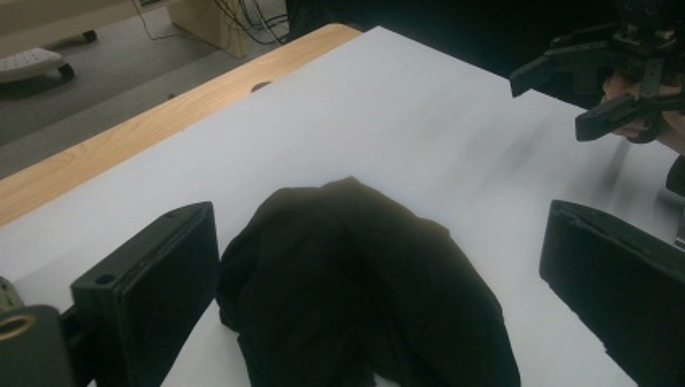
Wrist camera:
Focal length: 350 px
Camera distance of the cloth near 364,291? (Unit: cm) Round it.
23 cm

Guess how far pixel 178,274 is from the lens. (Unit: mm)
72 mm

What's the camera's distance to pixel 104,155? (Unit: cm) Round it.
42 cm

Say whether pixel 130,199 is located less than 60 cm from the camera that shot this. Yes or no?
yes

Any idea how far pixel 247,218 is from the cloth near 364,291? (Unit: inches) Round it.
7 in

